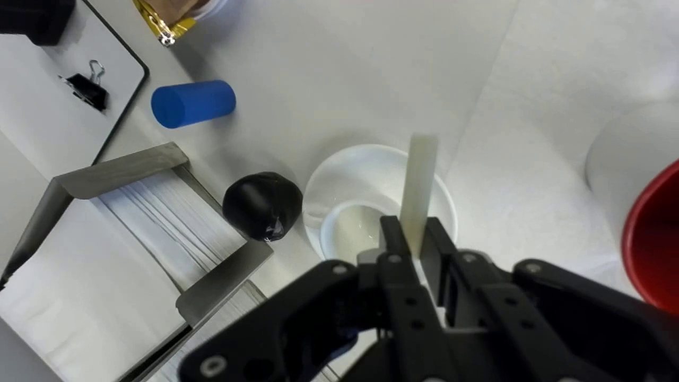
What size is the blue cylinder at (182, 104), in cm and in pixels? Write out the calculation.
True size ≈ 6.7 cm
Edges: (152, 109), (235, 98)
Size in the image = √((235 − 152)² + (109 − 98)²) = 84 px
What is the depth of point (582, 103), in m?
0.238
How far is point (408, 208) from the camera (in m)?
0.163
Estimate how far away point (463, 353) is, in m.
0.089
